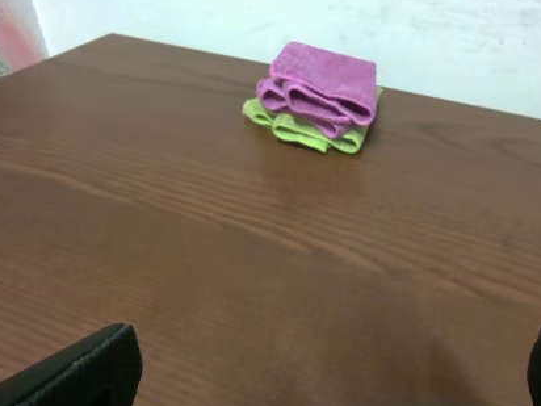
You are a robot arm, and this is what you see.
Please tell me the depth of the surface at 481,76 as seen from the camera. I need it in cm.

56.4 centimeters

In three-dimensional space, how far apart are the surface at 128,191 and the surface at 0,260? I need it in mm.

107 millimeters

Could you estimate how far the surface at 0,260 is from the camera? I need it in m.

0.334 meters

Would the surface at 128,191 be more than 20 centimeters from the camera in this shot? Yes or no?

Yes

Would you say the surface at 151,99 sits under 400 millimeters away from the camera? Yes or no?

No

